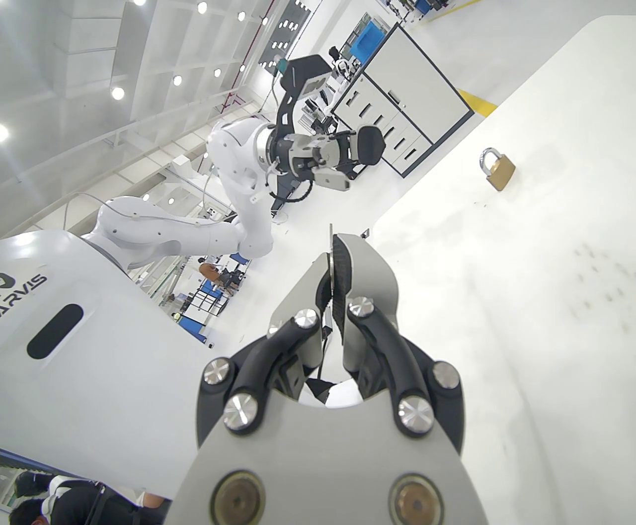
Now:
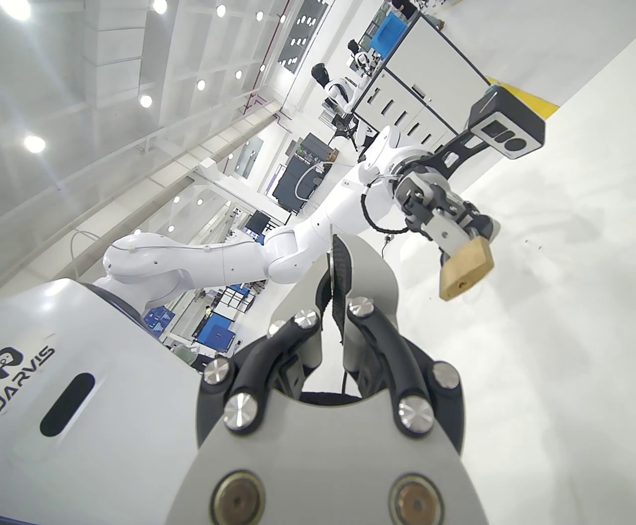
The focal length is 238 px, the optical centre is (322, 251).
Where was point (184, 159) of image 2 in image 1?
[155, 155]
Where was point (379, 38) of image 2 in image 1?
[359, 46]
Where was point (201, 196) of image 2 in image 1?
[173, 194]
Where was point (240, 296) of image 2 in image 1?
[212, 299]
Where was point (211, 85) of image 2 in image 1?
[188, 82]
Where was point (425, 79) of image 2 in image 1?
[399, 87]
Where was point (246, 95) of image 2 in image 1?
[224, 94]
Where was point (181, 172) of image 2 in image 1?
[152, 168]
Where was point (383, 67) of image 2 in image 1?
[362, 72]
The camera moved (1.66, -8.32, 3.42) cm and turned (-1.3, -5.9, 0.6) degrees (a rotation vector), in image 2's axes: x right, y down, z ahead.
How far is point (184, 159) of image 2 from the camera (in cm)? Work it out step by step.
Match in image 1: (155, 155)
Lens distortion: too large to triangulate
Depth by eye ≈ 454.4 cm
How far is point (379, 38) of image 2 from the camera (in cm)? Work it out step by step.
Match in image 1: (359, 46)
Lens distortion: too large to triangulate
Depth by eye ≈ 213.7 cm
